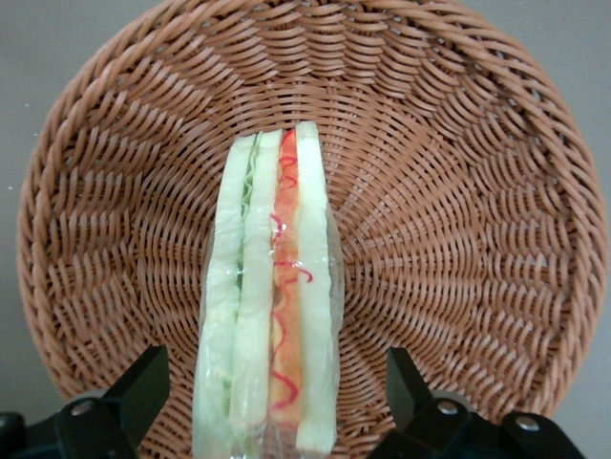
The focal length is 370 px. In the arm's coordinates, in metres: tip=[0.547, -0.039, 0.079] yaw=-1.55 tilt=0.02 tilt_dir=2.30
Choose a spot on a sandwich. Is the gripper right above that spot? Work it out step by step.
Sandwich: pixel (272, 306)
Spot straight below the gripper: (280, 353)
Offset right in the picture: about 0.000 m
Offset up in the picture: about 0.030 m
Picture right, in the arm's axes = (cos(yaw), sin(yaw)) = (cos(-1.55), sin(-1.55)) = (0.021, -1.000)
Picture up, in the arm's axes = (-sin(yaw), cos(yaw)) = (1.000, 0.021)
Move = offset right * picture right + offset up * picture up = 0.000 * (0.021, -1.000) + 0.030 * (1.000, 0.021) = (0.030, 0.001) m
Target = tip + move = (0.547, -0.039) + (0.030, 0.001) = (0.577, -0.038) m
Distance to move = sqrt(0.030^2 + 0.001^2) = 0.030 m
Lined up (within 0.02 m)? 0.030 >= 0.02, so no
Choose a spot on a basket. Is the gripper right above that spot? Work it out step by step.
Basket: pixel (458, 220)
Spot straight below the gripper: (280, 353)
Offset right in the picture: about 0.101 m
Offset up in the picture: about 0.049 m
Picture right, in the arm's axes = (cos(yaw), sin(yaw)) = (cos(-1.55), sin(-1.55)) = (0.021, -1.000)
Picture up, in the arm's axes = (-sin(yaw), cos(yaw)) = (1.000, 0.021)
Move = offset right * picture right + offset up * picture up = 0.101 * (0.021, -1.000) + 0.049 * (1.000, 0.021) = (0.051, -0.100) m
Target = tip + move = (0.547, -0.039) + (0.051, -0.100) = (0.598, -0.139) m
Distance to move = sqrt(0.051^2 + (-0.100)^2) = 0.112 m
Lined up (within 0.02 m)? 0.112 >= 0.02, so no
